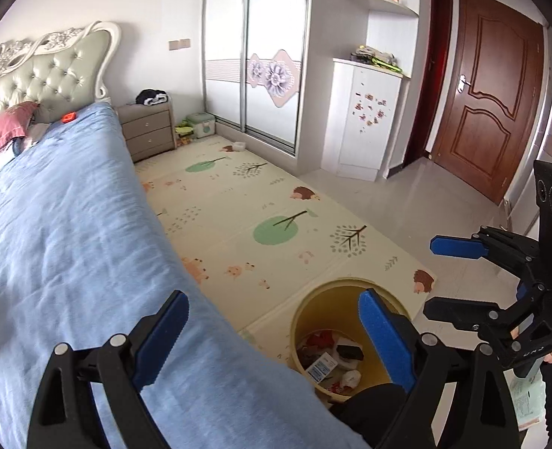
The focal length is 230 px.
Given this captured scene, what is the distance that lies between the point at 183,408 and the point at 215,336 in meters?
0.068

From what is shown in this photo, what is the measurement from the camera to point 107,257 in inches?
8.41

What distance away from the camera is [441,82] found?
4.533 ft

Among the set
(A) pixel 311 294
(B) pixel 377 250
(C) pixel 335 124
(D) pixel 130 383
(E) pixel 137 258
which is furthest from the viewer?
(C) pixel 335 124

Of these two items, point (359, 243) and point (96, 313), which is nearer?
point (96, 313)

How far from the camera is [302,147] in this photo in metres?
1.286

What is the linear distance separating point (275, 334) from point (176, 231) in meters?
0.615

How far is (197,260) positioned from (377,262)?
0.731 metres

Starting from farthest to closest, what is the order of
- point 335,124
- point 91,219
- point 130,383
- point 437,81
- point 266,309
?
1. point 437,81
2. point 335,124
3. point 266,309
4. point 91,219
5. point 130,383

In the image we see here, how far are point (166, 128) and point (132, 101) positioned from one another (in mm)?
481

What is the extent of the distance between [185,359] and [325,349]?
0.557 metres

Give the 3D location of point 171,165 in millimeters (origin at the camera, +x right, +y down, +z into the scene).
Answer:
(-709, -407, 1429)

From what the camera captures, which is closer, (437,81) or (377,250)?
(377,250)

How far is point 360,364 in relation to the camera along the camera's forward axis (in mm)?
546

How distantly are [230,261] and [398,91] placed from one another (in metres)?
1.236

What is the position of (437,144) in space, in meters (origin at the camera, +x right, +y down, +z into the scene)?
(1.603, -0.801, 1.777)

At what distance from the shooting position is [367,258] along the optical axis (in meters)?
0.908

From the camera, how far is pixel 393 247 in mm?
966

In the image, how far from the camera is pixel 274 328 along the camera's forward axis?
0.671 m

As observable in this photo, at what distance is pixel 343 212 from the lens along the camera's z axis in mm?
1139

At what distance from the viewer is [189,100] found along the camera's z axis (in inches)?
70.64

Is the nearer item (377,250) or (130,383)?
(130,383)

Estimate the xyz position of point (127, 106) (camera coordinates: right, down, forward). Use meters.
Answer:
(-1.084, -0.871, 1.270)
